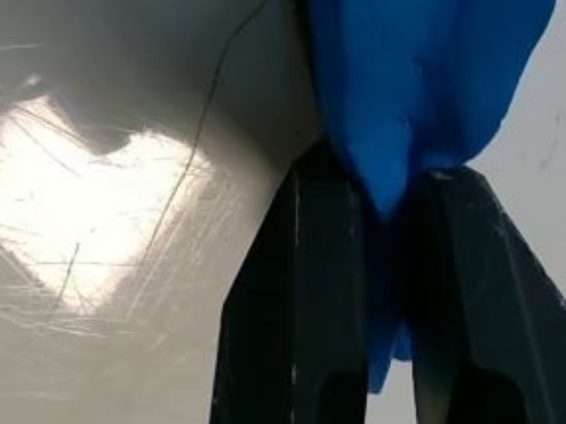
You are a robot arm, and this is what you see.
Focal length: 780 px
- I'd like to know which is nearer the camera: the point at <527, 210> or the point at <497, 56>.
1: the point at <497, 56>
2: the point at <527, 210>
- 1
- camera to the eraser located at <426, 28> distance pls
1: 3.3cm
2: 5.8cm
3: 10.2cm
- 3
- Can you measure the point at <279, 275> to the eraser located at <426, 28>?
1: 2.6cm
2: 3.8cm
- 2
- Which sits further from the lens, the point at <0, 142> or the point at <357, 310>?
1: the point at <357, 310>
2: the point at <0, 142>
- 2
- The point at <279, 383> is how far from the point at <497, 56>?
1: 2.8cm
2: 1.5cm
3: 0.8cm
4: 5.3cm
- 4
